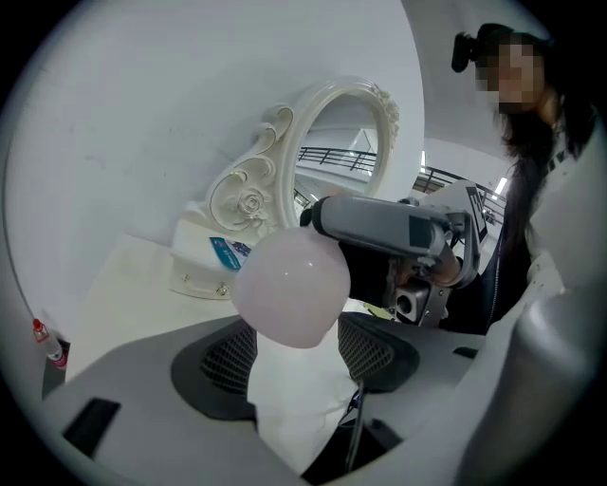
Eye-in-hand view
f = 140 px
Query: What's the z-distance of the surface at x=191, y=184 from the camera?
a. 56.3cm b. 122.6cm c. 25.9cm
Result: c
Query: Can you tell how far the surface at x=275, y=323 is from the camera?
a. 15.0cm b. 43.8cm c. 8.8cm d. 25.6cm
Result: c
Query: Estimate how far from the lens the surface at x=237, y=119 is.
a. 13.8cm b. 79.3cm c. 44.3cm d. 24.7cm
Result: d
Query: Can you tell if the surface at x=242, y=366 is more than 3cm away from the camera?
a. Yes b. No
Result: a
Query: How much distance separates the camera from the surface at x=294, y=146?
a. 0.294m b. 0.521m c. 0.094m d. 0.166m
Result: a
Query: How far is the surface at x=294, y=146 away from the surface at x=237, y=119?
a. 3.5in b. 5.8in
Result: b
